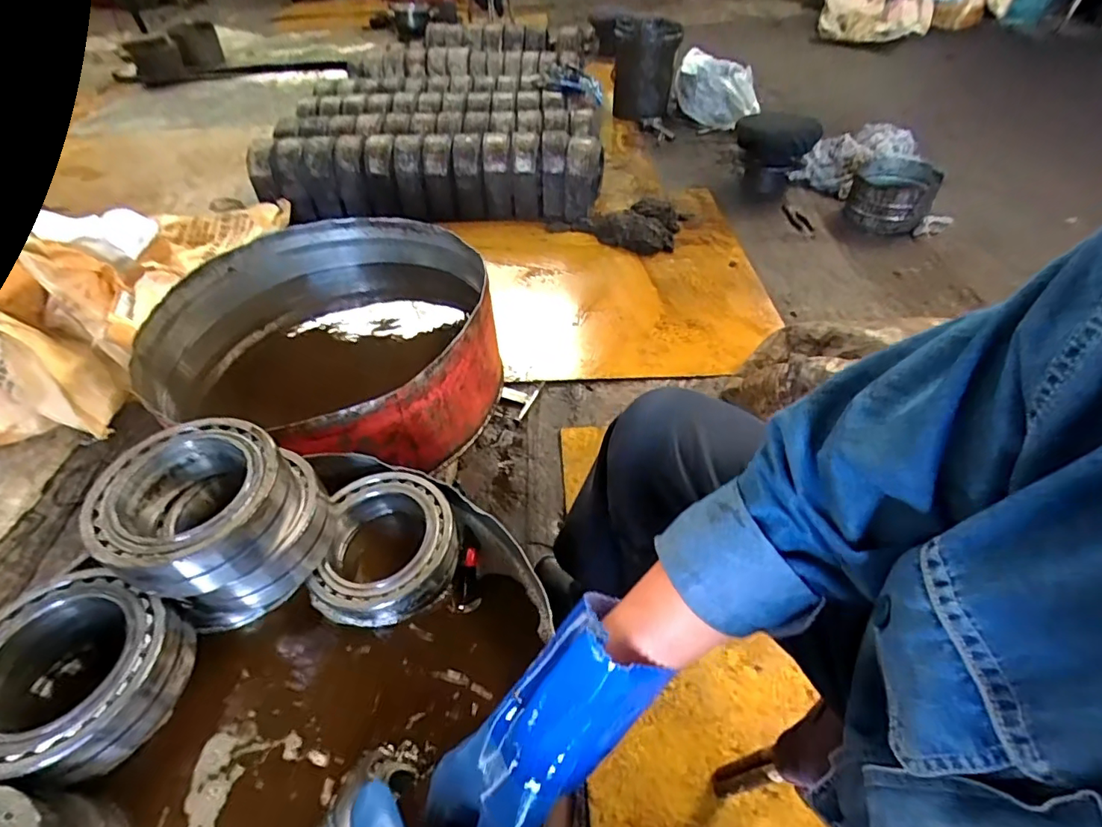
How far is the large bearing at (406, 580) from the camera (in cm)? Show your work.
Edges: (382, 472), (382, 627)
True span ≈ 17.3 cm
Apparent span = 627 - 472 = 155 px
Focal length ≈ 530 px
Depth = focal length · true span / apparent span = 530 · 17.3 / 155 = 59.2 cm
